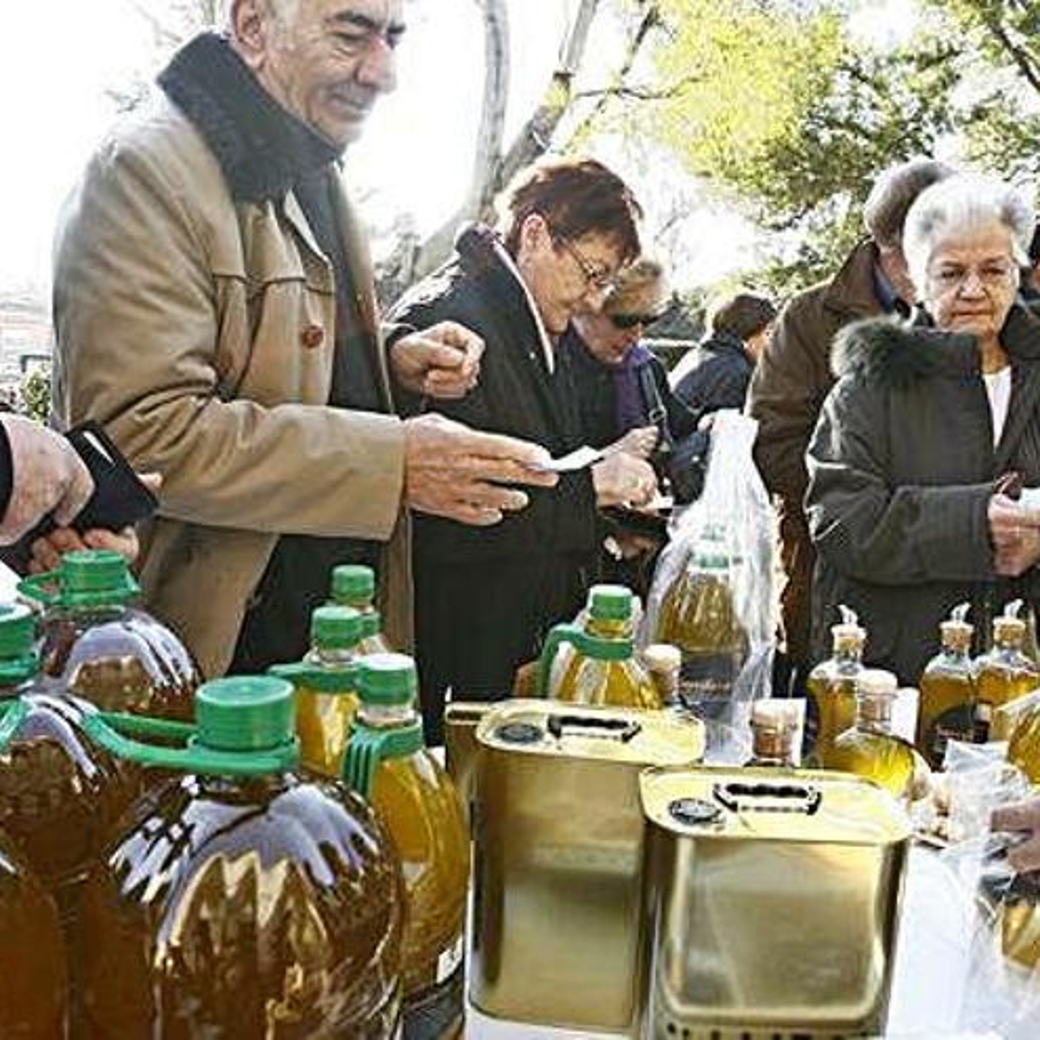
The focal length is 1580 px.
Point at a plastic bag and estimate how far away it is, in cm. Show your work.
Pixel: (719, 593)
Endpoints: (715, 761), (728, 412)
Size in pixels = sqrt((728 - 715)^2 + (761 - 412)^2) = 349 px
Physical size ≈ 39.3 cm
Depth = focal length * physical size / size in pixels = 1580 * 39.3 / 349 = 177.9 cm
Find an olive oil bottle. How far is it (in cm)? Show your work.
Pixel: (948, 692)
Endpoints: (940, 765), (963, 604)
Size in pixels = sqrt((963 - 940)^2 + (765 - 604)^2) = 163 px
Physical size ≈ 16.5 cm
Depth = focal length * physical size / size in pixels = 1580 * 16.5 / 163 = 159.9 cm
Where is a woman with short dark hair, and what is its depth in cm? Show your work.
Pixel: (524, 404)
Endpoints: (435, 736), (557, 160)
Size in pixels = sqrt((557 - 435)^2 + (736 - 160)^2) = 589 px
Physical size ≈ 82.6 cm
Depth = focal length * physical size / size in pixels = 1580 * 82.6 / 589 = 221.6 cm
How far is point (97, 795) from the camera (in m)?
0.970
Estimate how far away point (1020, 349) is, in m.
2.279
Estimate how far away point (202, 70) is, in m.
1.693
